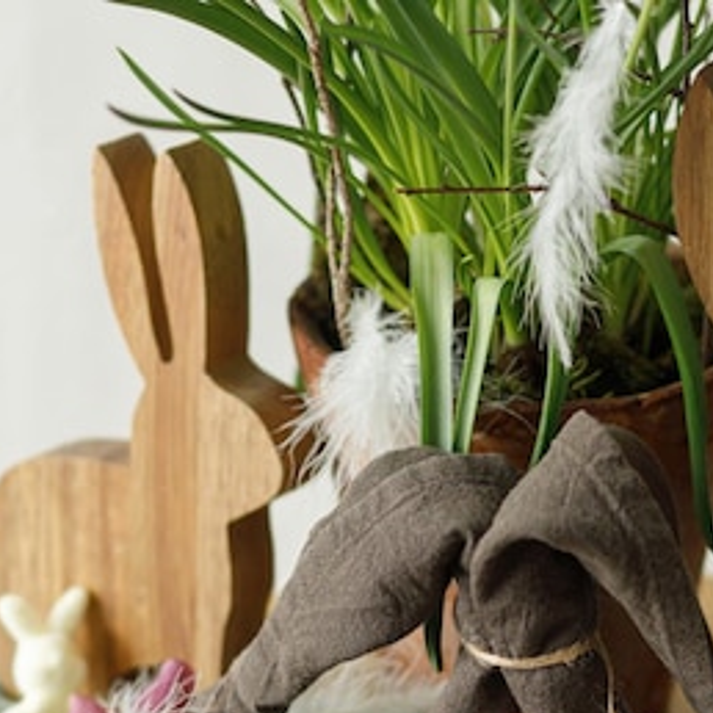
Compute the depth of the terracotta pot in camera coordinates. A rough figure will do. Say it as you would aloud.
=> one thousand one hundred ten millimetres
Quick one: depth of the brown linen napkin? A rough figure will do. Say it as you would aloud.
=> one thousand eighteen millimetres
